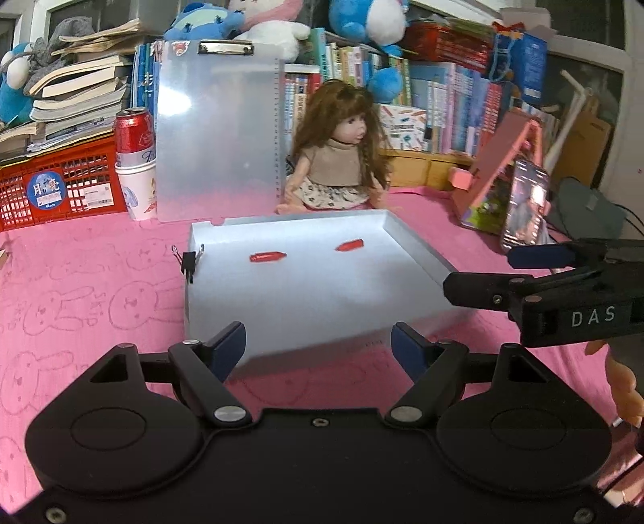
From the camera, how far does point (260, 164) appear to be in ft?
1.606

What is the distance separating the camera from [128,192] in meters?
0.407

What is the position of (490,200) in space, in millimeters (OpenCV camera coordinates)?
(321, -101, 496)

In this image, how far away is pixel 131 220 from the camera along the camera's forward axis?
0.437 m

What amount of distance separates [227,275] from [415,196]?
46.2cm

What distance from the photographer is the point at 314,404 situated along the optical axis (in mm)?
221

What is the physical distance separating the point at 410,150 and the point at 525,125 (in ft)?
0.897

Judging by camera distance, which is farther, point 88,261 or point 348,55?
point 348,55

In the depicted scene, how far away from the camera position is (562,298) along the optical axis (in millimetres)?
84

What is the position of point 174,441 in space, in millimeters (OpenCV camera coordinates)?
(-29, 38, 46)

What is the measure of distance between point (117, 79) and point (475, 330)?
0.637m

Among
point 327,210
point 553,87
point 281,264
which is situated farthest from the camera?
point 553,87

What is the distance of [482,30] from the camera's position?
1.403ft

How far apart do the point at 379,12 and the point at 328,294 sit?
572 mm

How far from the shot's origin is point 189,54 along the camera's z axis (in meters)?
0.391

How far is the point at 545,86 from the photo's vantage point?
58.2 centimetres

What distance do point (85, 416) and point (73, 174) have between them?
562 millimetres

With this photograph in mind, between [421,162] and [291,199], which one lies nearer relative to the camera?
[291,199]

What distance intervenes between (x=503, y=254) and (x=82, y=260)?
675 mm

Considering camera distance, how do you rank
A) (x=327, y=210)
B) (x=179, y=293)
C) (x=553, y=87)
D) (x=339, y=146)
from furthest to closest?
(x=553, y=87)
(x=327, y=210)
(x=339, y=146)
(x=179, y=293)

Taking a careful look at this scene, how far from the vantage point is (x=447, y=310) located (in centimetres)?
28.4

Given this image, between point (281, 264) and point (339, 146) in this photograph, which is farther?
point (339, 146)

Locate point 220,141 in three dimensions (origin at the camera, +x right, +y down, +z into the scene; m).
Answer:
(-0.166, -0.186, 0.457)
